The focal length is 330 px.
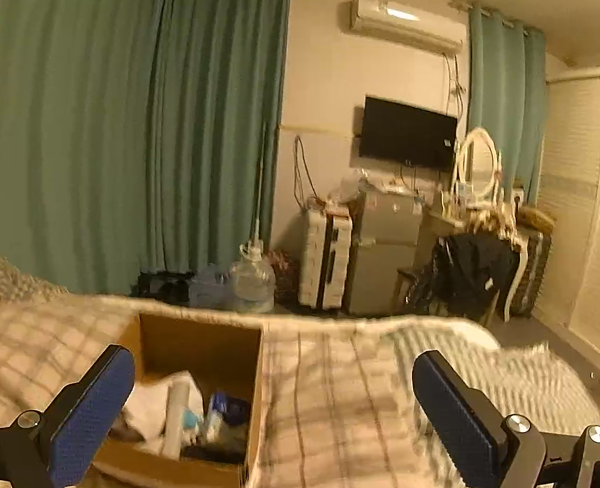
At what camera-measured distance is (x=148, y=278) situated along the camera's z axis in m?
2.217

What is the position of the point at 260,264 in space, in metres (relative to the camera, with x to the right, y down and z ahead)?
(-0.214, 0.113, 1.803)

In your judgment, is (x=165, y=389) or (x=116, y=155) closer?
(x=165, y=389)

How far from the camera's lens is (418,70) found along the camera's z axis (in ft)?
7.033

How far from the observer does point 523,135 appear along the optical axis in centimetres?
224.1

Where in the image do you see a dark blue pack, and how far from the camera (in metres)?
(224, 412), 0.353 metres

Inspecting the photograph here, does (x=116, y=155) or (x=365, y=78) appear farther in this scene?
(x=365, y=78)

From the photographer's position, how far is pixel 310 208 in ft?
6.864

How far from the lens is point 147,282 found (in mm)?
2144

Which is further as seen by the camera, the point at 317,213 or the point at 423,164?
the point at 423,164

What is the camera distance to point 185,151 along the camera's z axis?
221.2 centimetres

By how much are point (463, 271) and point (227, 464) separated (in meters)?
1.273

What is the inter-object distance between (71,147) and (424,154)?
2.200 metres

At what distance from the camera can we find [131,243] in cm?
204.5

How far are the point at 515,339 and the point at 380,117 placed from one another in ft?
5.926

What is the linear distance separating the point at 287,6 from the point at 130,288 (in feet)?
7.484

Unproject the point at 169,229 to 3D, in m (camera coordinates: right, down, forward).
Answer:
(-0.960, -0.110, 2.348)

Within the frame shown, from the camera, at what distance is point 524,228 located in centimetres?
220.8
